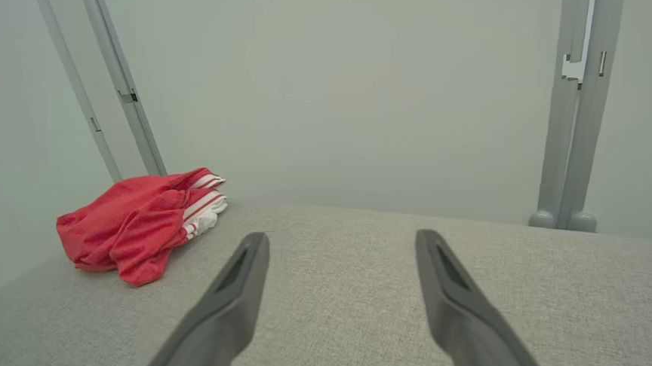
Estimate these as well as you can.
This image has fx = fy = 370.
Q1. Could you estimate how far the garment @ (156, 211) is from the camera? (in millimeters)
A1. 408

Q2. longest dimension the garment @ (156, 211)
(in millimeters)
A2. 210

